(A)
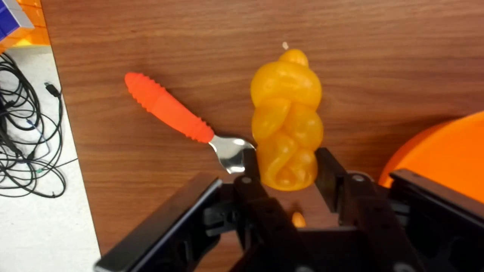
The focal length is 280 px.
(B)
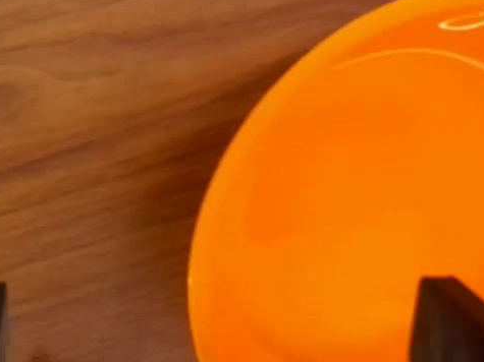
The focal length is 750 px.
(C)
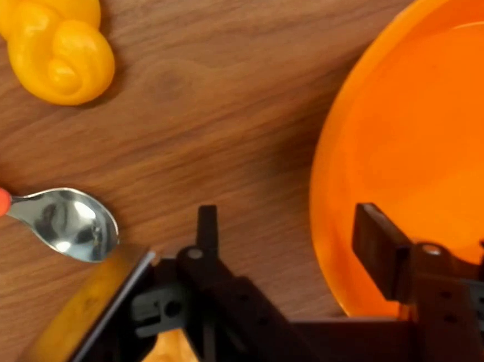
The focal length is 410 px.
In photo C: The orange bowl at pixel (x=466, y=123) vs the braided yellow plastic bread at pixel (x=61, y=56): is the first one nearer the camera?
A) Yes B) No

B)

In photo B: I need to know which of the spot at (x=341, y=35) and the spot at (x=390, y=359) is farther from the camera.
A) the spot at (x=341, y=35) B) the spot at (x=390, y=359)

B)

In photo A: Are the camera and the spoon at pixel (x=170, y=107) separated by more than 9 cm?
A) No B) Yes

B)

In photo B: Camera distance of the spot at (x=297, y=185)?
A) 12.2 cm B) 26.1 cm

B)

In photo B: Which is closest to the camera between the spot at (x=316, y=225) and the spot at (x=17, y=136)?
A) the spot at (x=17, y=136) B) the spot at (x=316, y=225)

A)

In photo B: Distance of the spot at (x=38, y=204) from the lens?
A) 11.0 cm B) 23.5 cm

B)

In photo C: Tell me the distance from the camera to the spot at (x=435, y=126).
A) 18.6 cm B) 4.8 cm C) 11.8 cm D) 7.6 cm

A)

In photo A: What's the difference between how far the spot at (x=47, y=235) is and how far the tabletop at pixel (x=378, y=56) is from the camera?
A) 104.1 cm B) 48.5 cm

A)

